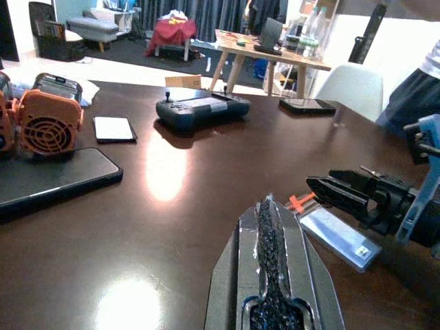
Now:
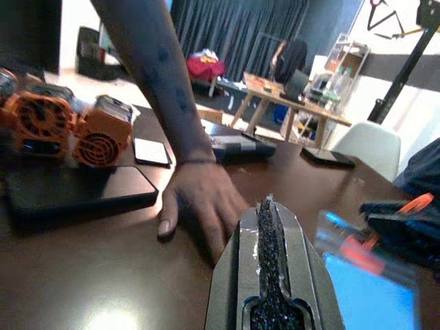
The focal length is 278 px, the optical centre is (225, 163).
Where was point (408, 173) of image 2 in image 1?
[390, 110]
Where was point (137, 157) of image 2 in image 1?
[97, 136]
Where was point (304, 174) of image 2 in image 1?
[284, 127]
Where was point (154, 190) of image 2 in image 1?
[118, 169]
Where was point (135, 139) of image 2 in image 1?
[95, 118]
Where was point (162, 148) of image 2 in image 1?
[126, 123]
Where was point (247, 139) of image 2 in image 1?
[218, 99]
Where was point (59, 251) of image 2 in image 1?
[13, 254]
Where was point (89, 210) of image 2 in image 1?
[46, 202]
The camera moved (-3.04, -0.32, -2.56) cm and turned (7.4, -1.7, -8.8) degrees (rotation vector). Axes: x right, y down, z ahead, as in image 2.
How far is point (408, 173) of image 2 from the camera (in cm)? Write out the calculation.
Match in image 1: (390, 110)
Lens distortion: small
Without the rotation = (390, 110) rotated by (-7.4, 1.7, 8.8) degrees = (403, 172)
Disparity in x = 403 - 408 = -5 px, too small to triangulate
Estimated depth ≈ 87.4 cm
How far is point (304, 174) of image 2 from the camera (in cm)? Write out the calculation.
Match in image 1: (284, 127)
Lens distortion: small
Without the rotation = (284, 127) rotated by (-7.4, 1.7, 8.8) degrees = (294, 173)
Disparity in x = 294 - 304 = -10 px
Pixels from centre = 294 - 225 = 69 px
Depth = (focal length × move right - pixels from centre × move ahead) / disparity = (278 × (-3.04) - 69 × (-2.56)) / (-10) = (-845.12 - (-176.64)) / (-10) = -668.48 / (-10) = 66.8 cm
